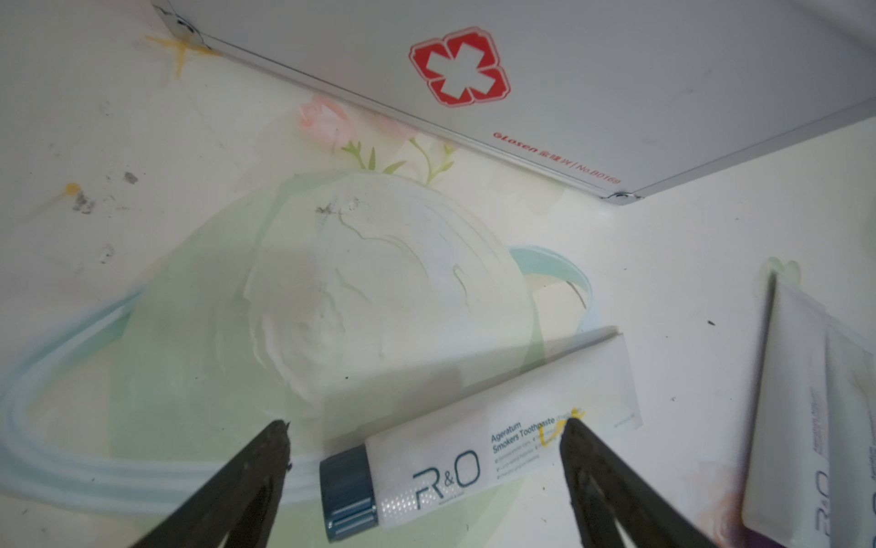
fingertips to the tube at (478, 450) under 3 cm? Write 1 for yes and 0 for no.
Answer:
0
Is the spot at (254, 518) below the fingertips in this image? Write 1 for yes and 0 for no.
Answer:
1.
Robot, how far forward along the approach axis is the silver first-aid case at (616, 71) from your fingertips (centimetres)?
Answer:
5.6 cm.
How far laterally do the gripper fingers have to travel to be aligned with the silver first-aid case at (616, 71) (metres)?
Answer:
0.061 m to the right to line up with the silver first-aid case at (616, 71).
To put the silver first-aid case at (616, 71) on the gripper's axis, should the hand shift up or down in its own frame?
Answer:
For pointing at the silver first-aid case at (616, 71), the required vertical shift in the gripper's own frame is up.
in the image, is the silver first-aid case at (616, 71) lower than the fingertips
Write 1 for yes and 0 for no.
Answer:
0.
